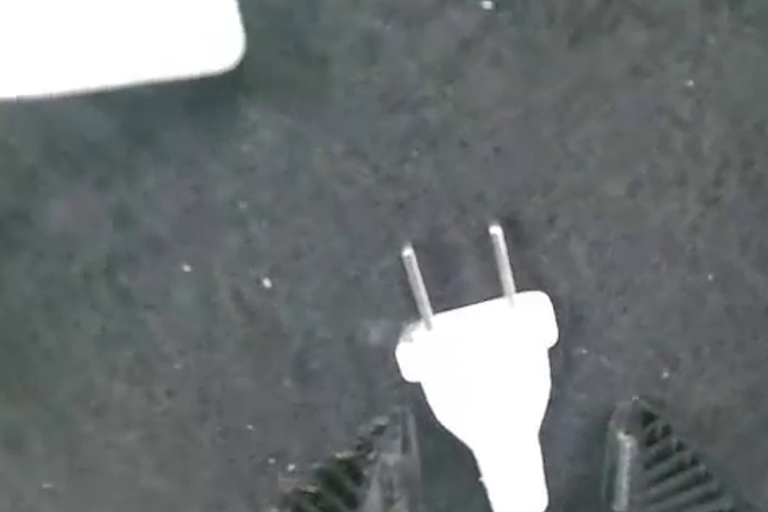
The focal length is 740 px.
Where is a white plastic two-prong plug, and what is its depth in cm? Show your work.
Location: (478, 359)
Edges: (401, 368), (549, 377)
Size in the image = √((549 - 401)² + (377 - 368)²) = 148 px
True size ≈ 2.4 cm
Depth = focal length · true size / size in the image = 740 · 2.4 / 148 = 12.0 cm
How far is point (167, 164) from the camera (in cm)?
10.7
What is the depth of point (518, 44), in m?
0.103
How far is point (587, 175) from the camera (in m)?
0.110
